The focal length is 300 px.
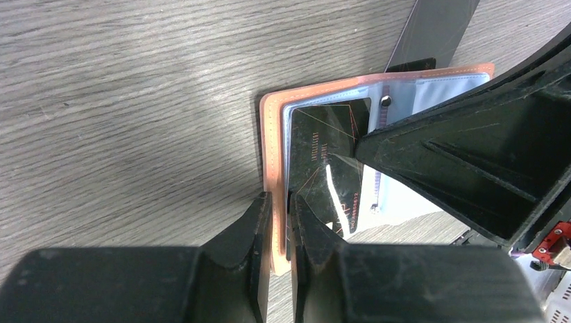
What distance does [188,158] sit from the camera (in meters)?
0.124

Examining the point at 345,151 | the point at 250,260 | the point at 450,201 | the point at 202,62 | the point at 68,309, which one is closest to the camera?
the point at 68,309

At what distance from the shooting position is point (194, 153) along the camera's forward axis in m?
0.125

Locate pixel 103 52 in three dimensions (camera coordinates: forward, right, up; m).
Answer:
(0.096, -0.059, 0.035)

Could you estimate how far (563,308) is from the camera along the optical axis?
625 millimetres

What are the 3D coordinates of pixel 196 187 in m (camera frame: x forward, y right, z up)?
(0.131, -0.039, -0.011)

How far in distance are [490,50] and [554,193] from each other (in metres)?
0.154

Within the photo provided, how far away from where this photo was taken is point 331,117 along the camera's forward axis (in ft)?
0.507

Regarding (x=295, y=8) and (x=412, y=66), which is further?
(x=412, y=66)

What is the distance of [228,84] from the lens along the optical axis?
123 millimetres

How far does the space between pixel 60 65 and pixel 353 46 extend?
0.123 m

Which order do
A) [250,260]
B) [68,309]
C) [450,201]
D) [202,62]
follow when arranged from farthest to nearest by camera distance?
1. [450,201]
2. [202,62]
3. [250,260]
4. [68,309]

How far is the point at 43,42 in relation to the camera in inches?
3.45

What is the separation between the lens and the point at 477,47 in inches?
8.26

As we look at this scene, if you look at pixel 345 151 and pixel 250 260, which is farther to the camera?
pixel 345 151

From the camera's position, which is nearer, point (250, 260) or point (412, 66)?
point (250, 260)

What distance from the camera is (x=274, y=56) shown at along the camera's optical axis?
0.423 feet

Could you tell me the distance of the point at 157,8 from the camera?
0.328ft

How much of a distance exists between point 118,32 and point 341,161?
0.392 feet

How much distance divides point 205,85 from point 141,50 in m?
0.025

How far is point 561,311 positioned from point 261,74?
0.850 meters

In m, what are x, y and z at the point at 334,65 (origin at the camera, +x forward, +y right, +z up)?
(0.148, 0.024, 0.047)

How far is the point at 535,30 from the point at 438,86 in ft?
0.489
